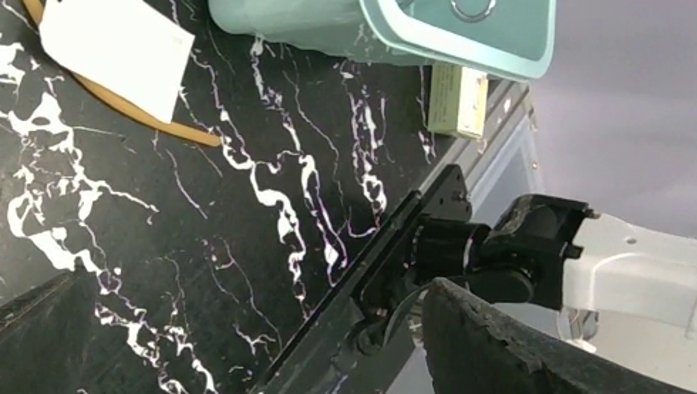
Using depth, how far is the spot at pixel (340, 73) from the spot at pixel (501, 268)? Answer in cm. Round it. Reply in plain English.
It comes to 20 cm.

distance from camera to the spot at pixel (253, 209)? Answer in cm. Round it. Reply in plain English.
Estimated at 42 cm.

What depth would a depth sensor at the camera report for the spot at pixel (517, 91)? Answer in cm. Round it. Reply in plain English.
I'd say 76 cm.

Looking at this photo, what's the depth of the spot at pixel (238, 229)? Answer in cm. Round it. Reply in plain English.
I'd estimate 41 cm.

